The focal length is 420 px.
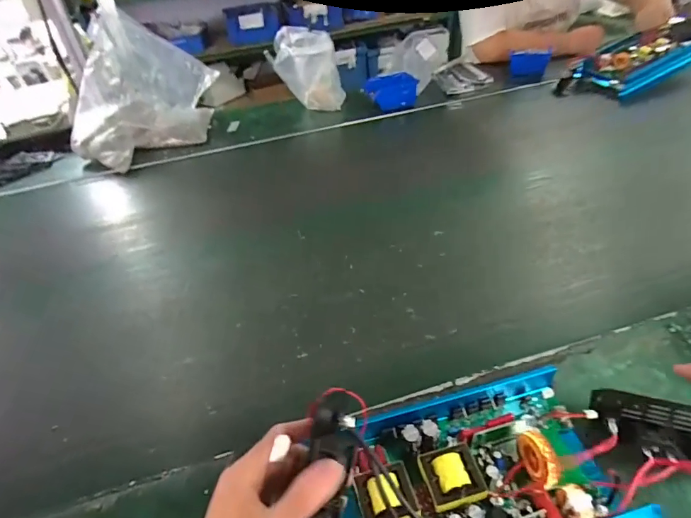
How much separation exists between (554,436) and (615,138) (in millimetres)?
903

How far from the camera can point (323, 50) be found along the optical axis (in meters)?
1.08

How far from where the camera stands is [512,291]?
0.62m

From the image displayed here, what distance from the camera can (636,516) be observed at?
0.33 m

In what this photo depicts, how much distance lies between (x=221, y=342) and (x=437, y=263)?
74.6cm

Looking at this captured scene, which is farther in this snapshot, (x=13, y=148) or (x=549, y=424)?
(x=13, y=148)

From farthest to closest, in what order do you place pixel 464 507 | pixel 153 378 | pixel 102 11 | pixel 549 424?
pixel 102 11 > pixel 153 378 > pixel 549 424 > pixel 464 507

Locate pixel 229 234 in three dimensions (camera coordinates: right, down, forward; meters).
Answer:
(-0.328, -0.069, 1.182)

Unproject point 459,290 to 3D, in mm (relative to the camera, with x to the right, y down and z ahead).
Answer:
(176, 49, 643)

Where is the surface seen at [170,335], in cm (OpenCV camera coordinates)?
(-47.5, 20.6, 113.0)

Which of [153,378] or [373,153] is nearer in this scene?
[153,378]

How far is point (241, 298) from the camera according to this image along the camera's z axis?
1208mm

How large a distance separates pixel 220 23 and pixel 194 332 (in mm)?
2017

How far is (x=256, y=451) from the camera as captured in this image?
31.3cm

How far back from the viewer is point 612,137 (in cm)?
102.8

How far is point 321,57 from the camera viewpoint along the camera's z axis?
108.5 centimetres

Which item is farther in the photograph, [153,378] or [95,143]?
[153,378]

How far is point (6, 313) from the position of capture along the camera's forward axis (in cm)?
115.1

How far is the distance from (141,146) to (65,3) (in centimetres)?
37.7

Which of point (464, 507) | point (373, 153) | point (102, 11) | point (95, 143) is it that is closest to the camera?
point (464, 507)

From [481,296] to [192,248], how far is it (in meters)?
0.81

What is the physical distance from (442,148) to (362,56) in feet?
5.65

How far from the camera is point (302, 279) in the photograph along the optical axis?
4.110 feet
